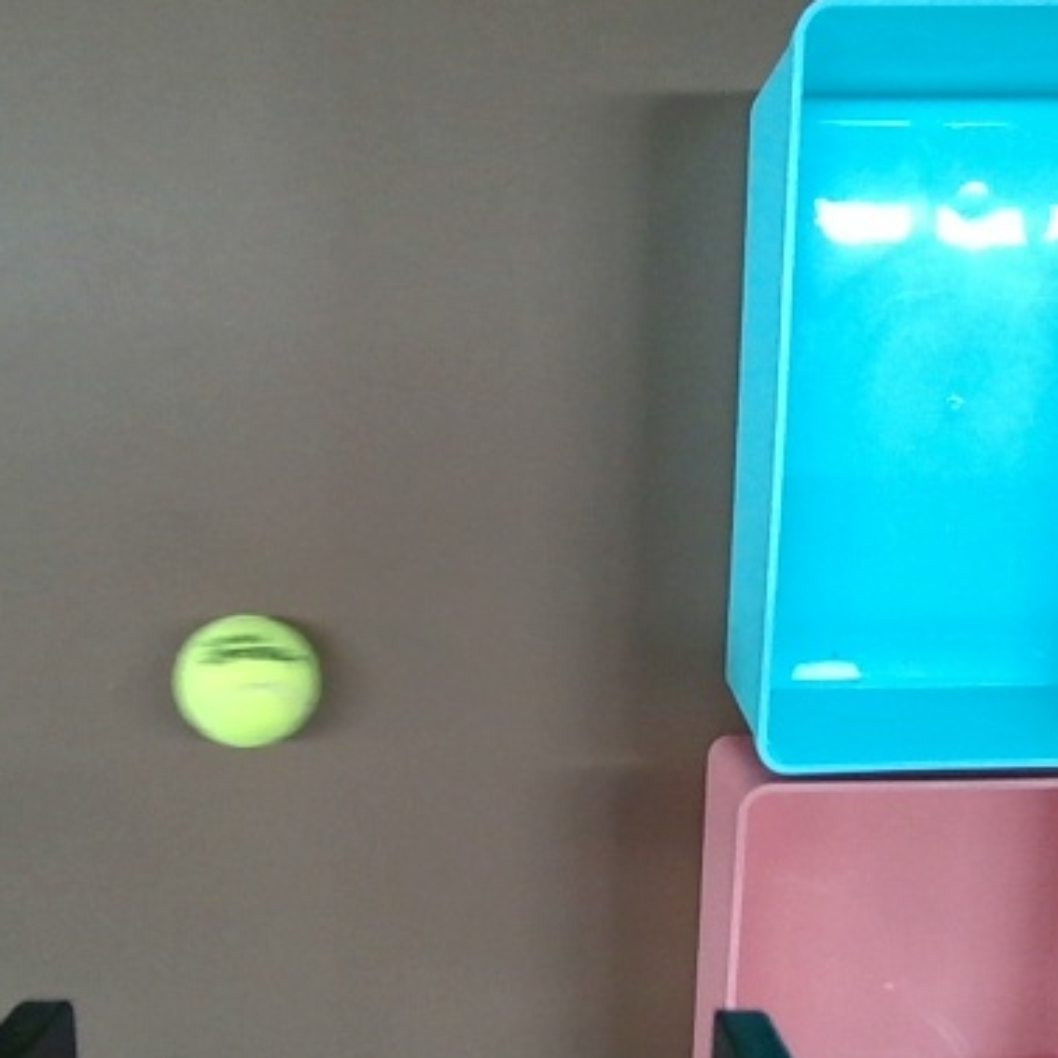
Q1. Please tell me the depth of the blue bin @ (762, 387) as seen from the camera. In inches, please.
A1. ~19.1 in

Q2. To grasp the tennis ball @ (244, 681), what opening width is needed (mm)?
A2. ~75 mm

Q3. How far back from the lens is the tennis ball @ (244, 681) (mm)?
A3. ~535 mm

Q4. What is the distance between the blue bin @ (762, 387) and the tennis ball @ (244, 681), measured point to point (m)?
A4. ~0.281 m

